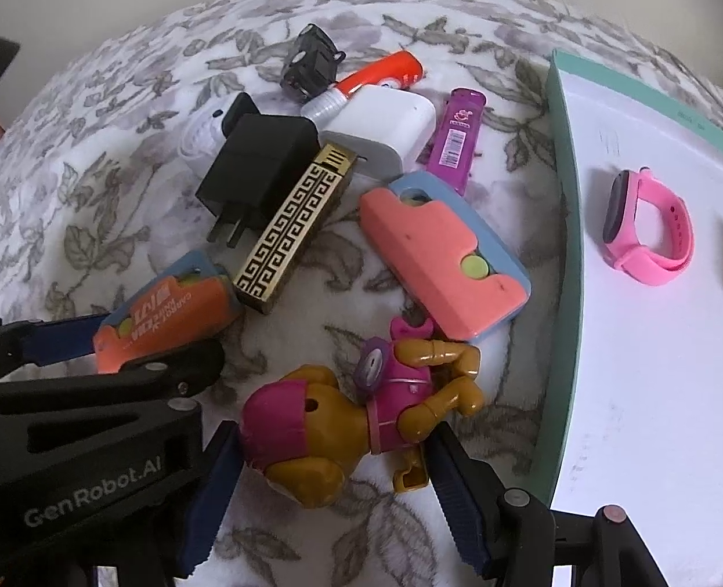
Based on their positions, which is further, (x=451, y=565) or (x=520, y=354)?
(x=520, y=354)

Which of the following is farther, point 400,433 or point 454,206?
point 454,206

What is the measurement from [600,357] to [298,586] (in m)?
0.15

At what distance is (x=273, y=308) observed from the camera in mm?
144

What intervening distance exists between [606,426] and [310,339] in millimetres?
122

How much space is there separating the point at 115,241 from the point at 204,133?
0.08 metres

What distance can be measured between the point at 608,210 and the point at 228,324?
173mm

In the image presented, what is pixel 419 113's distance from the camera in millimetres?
147

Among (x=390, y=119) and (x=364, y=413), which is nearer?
(x=364, y=413)

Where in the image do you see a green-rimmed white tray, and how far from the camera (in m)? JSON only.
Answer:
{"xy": [634, 379], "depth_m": 0.110}

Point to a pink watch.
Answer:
[644, 227]

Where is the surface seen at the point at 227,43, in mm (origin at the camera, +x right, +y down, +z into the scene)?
(-116, -240, 257)

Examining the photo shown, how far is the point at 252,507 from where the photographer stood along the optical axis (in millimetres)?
113

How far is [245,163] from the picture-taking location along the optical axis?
14.5 cm

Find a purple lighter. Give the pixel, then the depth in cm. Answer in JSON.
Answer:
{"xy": [458, 140], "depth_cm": 15.6}

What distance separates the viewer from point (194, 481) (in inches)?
2.83

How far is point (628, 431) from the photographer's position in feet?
0.34

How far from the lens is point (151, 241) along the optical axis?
0.557ft

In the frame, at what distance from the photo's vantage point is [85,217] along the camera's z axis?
19.1cm

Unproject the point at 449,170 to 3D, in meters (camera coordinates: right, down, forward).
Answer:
(0.039, -0.055, 0.149)
